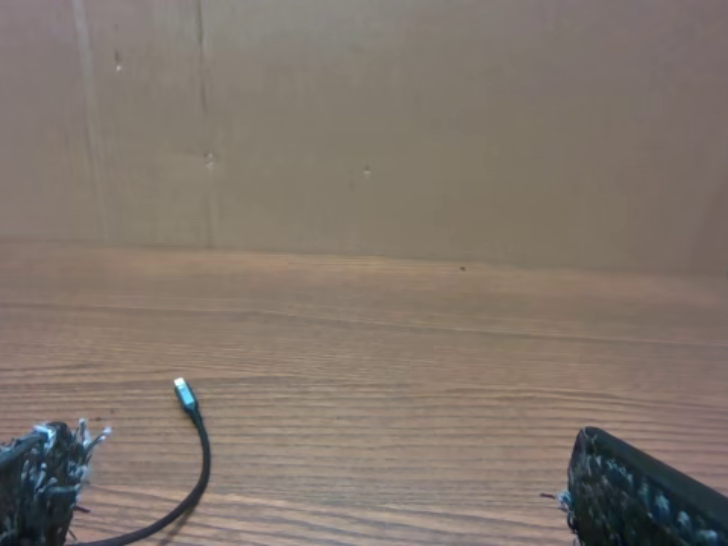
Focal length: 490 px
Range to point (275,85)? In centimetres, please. It's 55.5 centimetres away.
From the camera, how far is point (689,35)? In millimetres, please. 538 millimetres from the camera.
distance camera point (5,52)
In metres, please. That's 0.533 metres.
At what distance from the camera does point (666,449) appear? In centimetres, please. About 36.1 centimetres.
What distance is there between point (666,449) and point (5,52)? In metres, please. My estimate is 0.751 metres.
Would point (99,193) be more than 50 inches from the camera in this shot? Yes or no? no
